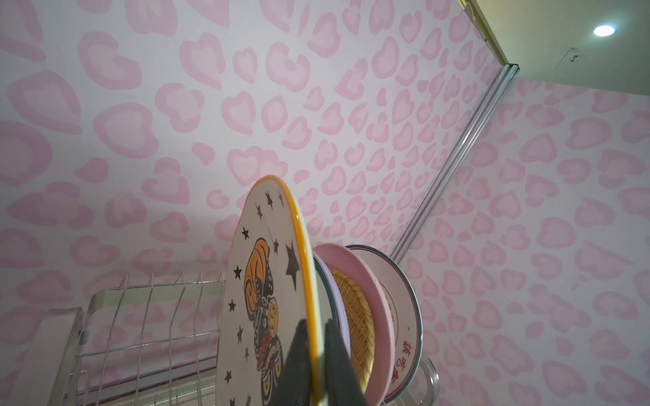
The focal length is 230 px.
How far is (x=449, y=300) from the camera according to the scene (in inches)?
28.28

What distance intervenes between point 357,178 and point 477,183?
0.399 meters

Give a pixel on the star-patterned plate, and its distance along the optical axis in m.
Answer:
(260, 281), 0.146 m

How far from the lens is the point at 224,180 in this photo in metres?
0.414

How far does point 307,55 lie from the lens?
15.35 inches

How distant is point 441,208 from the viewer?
761 mm

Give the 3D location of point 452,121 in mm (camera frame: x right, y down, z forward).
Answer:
(397, -223, 660)

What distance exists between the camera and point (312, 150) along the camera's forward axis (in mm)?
480

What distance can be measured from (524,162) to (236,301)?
0.780m

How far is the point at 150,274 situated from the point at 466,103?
86.9 centimetres

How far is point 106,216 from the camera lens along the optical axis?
0.344 meters

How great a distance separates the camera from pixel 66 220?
0.322 metres

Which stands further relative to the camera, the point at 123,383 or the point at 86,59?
the point at 123,383

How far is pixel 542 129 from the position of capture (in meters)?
0.590

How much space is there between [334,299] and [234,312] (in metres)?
0.088

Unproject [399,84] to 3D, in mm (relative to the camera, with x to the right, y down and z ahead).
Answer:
(190, -252, 513)

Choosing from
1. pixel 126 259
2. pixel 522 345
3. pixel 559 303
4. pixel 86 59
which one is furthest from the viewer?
pixel 522 345

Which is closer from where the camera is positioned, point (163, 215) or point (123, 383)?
point (163, 215)
